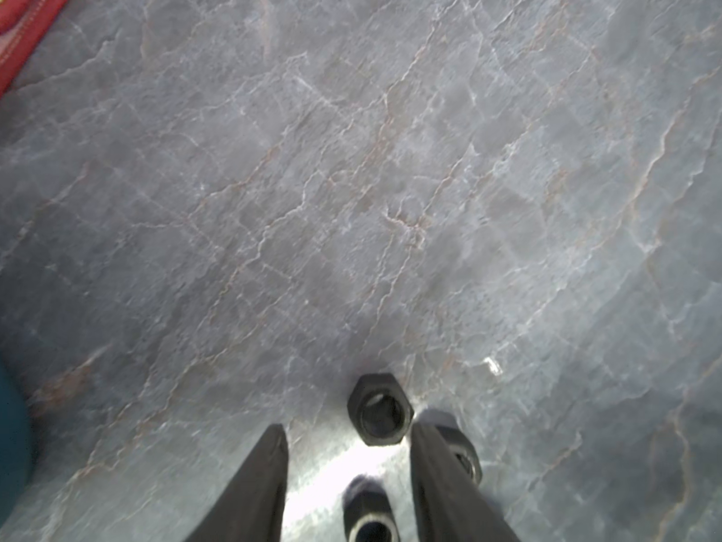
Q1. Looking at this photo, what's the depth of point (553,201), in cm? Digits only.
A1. 15

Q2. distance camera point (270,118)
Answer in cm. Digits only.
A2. 13

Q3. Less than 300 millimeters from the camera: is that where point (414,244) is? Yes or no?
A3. Yes.

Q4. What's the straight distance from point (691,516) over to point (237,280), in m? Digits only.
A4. 0.24

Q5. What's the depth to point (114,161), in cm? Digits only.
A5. 12

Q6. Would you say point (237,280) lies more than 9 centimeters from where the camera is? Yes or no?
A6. Yes.

